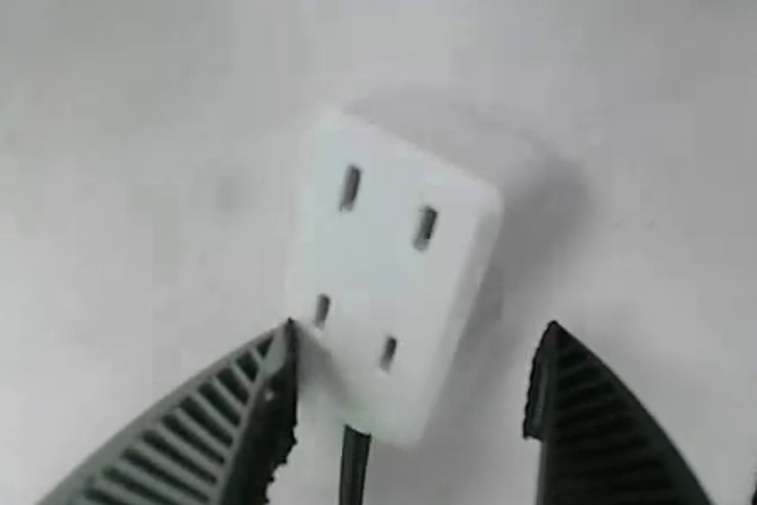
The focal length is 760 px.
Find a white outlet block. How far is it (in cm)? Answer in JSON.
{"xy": [400, 221], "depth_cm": 11.9}
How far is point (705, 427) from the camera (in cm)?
15.0
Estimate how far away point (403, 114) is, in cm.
13.0
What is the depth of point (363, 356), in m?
0.130
